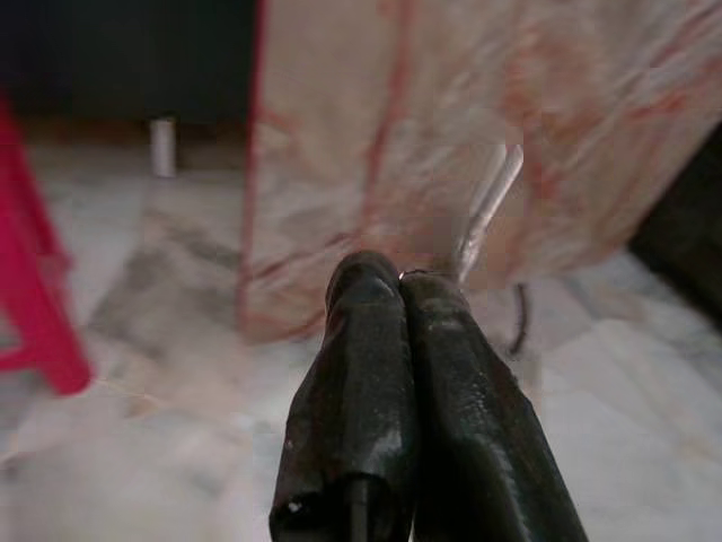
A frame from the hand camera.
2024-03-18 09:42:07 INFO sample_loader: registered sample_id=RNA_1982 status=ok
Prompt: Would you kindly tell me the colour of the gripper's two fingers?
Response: Black

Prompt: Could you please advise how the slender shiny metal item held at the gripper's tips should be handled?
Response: Gently, with a steady grip

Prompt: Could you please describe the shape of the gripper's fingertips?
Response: The fingertips are rounded at their ends.

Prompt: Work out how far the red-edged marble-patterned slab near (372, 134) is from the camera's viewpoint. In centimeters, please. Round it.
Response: About 50 centimetres

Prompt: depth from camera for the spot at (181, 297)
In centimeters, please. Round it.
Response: About 94 centimetres

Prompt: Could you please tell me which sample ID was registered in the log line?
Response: RNA_1982

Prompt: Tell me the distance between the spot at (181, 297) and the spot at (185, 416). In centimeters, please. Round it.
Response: About 25 centimetres

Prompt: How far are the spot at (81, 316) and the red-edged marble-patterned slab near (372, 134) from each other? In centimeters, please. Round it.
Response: About 68 centimetres

